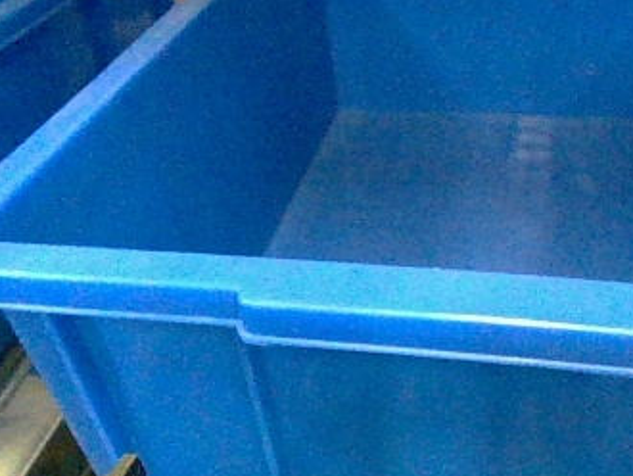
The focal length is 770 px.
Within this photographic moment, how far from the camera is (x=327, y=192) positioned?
59.4 cm

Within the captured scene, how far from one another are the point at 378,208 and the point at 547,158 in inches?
5.83

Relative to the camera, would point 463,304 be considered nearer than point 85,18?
Yes

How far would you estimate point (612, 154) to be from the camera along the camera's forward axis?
23.54 inches

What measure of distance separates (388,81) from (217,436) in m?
0.464

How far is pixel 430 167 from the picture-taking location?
2.000 feet

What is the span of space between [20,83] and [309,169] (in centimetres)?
23.0

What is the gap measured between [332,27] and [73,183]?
408 mm

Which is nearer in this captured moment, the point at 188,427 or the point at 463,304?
the point at 463,304

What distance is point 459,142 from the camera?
2.098 feet

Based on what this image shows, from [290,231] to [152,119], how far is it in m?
0.202

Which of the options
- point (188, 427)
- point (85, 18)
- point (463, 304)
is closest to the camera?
point (463, 304)

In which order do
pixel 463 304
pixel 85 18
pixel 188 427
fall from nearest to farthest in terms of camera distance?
pixel 463 304, pixel 188 427, pixel 85 18

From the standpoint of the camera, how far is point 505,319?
7.35 inches

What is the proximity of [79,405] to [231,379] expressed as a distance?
0.199ft

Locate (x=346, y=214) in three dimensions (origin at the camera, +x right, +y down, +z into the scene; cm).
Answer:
(2.3, -1.7, 56.9)

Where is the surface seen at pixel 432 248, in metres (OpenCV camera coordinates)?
(0.080, 0.008, 0.525)

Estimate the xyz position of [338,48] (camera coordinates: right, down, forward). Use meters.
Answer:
(0.021, -0.160, 0.678)

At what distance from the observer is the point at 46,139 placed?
30.7 cm

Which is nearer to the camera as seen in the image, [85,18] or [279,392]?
[279,392]

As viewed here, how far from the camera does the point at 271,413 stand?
0.841 feet

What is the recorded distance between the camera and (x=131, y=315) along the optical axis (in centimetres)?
22.6

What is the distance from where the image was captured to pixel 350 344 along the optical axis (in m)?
0.203
